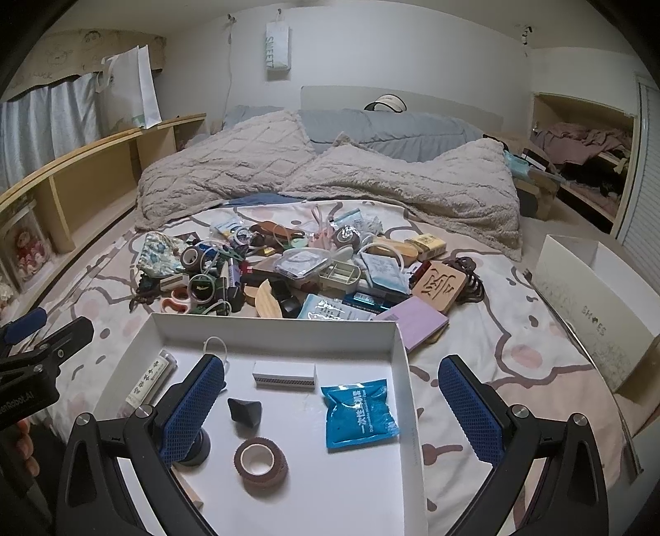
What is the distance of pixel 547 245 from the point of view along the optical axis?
366mm

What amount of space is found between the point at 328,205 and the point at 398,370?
462mm

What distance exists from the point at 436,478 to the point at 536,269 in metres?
0.468

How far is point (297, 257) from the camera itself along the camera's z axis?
0.388m

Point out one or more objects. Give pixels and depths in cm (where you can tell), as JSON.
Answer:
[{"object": "white box", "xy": [402, 351], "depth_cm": 23.1}, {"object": "round tin", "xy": [197, 447]}]

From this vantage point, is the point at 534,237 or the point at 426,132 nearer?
the point at 534,237

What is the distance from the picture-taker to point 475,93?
960 millimetres

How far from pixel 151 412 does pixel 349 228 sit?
44.8cm

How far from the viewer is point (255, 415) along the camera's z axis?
0.657ft

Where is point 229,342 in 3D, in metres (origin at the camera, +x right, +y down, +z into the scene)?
(-0.123, 0.070, 0.284)

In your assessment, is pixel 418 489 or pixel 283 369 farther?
pixel 283 369

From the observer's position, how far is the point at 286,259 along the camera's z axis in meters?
0.387

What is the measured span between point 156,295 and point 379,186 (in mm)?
555

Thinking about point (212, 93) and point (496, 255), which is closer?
point (496, 255)

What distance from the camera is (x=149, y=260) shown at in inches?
13.70

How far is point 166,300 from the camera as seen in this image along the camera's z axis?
1.125 feet

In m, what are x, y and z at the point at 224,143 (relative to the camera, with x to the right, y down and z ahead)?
(-0.375, -0.492, 0.737)

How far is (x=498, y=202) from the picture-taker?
1.644 ft
